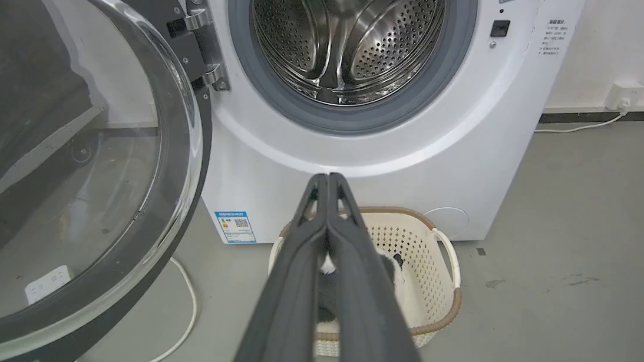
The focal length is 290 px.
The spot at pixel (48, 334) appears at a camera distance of 217 millimeters.
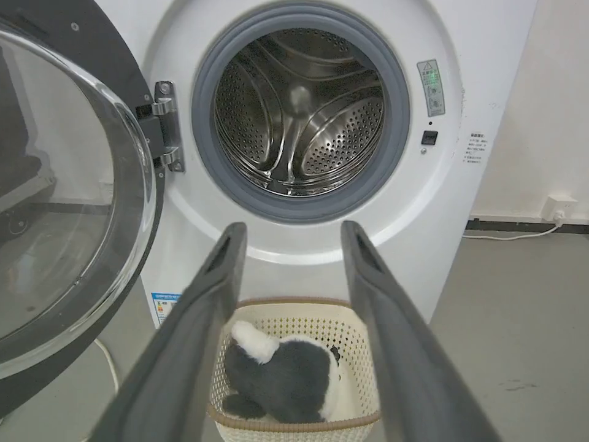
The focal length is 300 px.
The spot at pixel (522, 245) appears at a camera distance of 1048 millimeters.
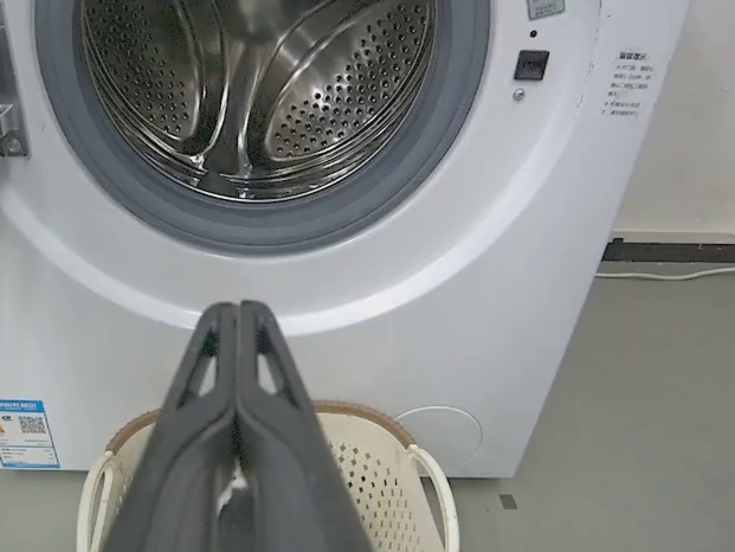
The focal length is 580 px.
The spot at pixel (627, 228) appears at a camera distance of 1181 millimeters.
